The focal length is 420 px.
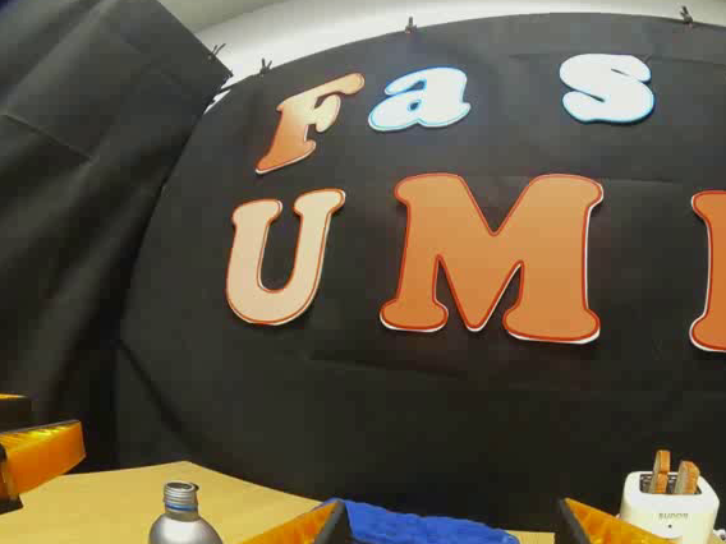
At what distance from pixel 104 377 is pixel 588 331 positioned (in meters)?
1.108

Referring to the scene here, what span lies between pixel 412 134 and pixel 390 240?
0.293 m

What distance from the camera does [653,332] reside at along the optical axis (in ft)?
1.633

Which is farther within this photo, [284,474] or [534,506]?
[284,474]

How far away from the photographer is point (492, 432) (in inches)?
23.13

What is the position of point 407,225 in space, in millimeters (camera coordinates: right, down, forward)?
(79, -99, 753)

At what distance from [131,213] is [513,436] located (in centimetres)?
112.3

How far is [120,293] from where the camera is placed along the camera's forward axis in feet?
3.179

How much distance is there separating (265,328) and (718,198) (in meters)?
0.895

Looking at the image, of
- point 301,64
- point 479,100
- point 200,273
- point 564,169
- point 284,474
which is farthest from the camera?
point 301,64

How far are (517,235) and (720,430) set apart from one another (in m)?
0.506

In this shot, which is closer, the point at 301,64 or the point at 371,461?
the point at 371,461

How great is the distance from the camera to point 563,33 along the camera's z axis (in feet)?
2.649

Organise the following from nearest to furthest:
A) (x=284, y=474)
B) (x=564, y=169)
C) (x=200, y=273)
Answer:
1. (x=564, y=169)
2. (x=284, y=474)
3. (x=200, y=273)

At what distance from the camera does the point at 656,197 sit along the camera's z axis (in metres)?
0.543

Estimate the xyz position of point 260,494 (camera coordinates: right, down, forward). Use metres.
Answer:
(-0.234, 0.489, 0.693)

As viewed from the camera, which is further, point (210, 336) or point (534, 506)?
point (210, 336)

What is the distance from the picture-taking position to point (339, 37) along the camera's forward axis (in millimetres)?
1244

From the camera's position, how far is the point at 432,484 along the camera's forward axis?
1.997 feet

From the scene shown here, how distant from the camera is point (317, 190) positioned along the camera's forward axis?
0.890 metres

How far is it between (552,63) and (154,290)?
1178 millimetres

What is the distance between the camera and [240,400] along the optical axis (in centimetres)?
79.7

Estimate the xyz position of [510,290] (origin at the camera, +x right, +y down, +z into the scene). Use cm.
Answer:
(23.8, 3.1, 63.1)
